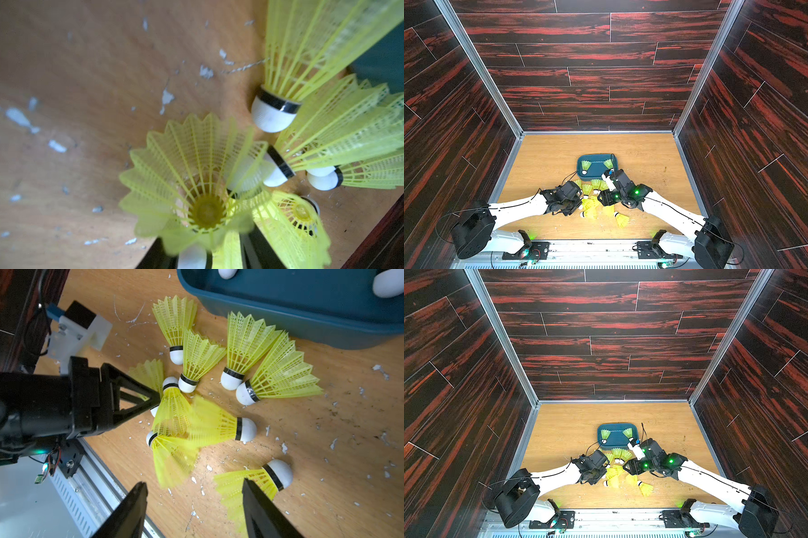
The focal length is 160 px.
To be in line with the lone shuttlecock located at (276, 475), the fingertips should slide 8.8 centimeters right.
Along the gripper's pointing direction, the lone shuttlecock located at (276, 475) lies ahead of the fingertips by 5.0 centimeters.
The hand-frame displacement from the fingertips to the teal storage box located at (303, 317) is 9.7 centimeters right, 8.7 centimeters up and 8.9 centimeters forward.
